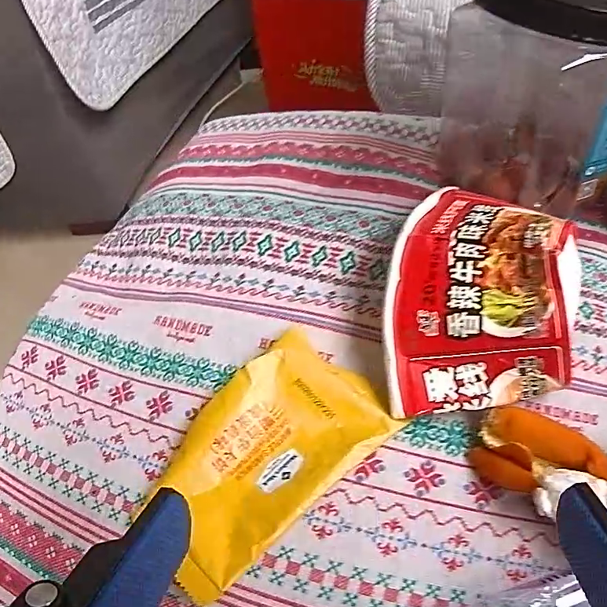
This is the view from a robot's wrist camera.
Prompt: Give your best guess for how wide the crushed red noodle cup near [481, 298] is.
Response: Around 89 millimetres across.

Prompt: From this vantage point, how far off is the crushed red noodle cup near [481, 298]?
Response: Maybe 215 millimetres.

